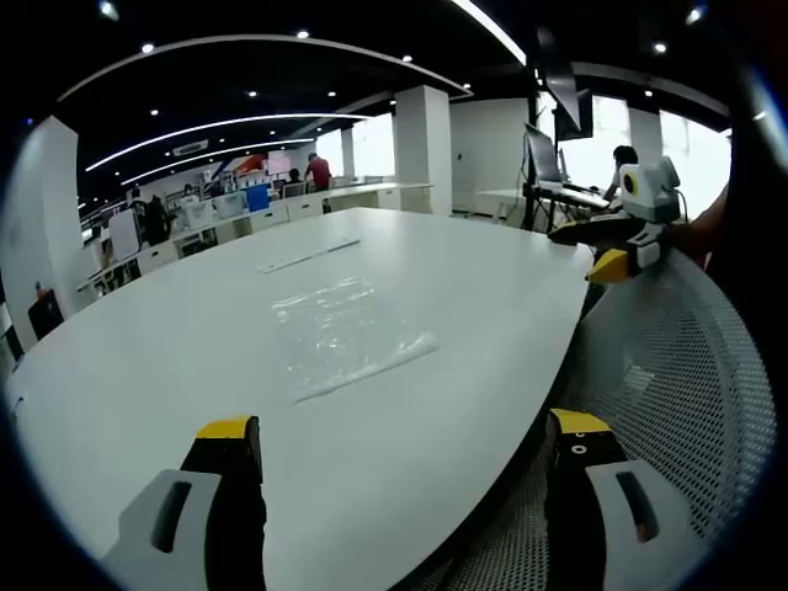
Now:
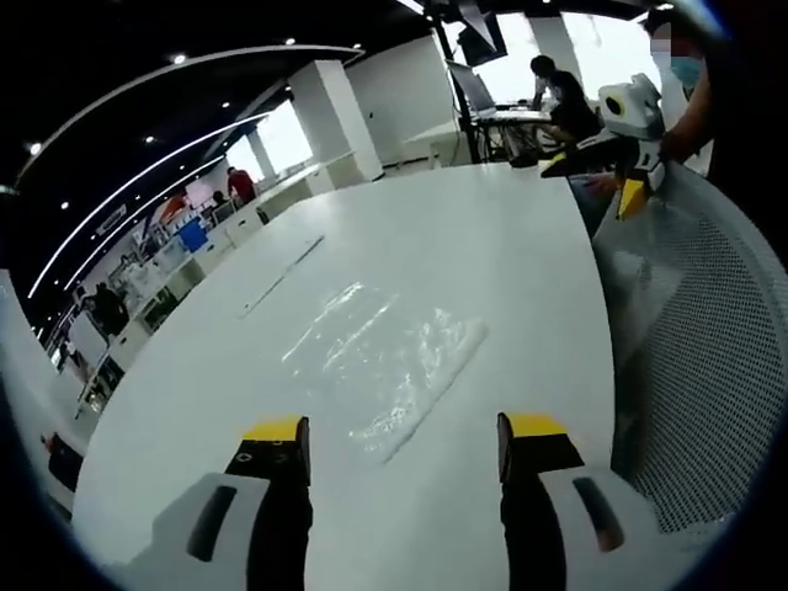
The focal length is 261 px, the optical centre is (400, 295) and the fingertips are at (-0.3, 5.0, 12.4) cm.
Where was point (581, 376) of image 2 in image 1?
[496, 412]
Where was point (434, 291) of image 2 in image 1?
[415, 306]
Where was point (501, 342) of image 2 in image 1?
[442, 361]
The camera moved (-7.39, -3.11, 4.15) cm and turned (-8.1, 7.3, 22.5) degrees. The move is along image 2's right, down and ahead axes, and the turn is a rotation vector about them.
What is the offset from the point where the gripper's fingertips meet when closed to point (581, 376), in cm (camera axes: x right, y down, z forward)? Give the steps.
Same point in image 1: (496, 412)
Lens distortion: too large to triangulate
Estimated depth ≈ 18.3 cm
Right of the camera ≈ 16.2 cm
Down from the camera ≈ 7.2 cm
Offset = (right, down, depth) - fingertips = (16.2, 7.2, 18.3) - (-0.3, 5.0, 12.4) = (16.5, 2.2, 5.9) cm
If I closed now, would that point be between the fingertips? no
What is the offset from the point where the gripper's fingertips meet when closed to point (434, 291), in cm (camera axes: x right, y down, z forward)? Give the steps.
Same point in image 1: (415, 306)
Lens distortion: small
Corrected for the turn = (415, 306) rotated by (8.1, -7.3, -22.5) degrees = (378, 270)
Shift in x = 378 - 434 = -56 px
Pixels from centre = 378 - 400 = -22 px
Depth = (focal length × move right - pixels from centre × move ahead) / shift = (261 × (-7.39) - (-22) × 4.15) / (-56) = (-1928.79 - (-91.3)) / (-56) = -1837.49 / (-56) = 32.8 cm
Right of the camera = (x - centre x) × depth / focal length = (434 - 400) × 32.8 / 261 = 4.3 cm
Down from the camera = (y - centre y) × depth / focal length = (291 - 295) × 32.8 / 261 = -0.5 cm
Offset = (right, down, depth) - fingertips = (4.3, -0.5, 32.8) - (-0.3, 5.0, 12.4) = (4.6, -5.5, 20.4) cm
If I closed now, would that point be between the fingertips? no
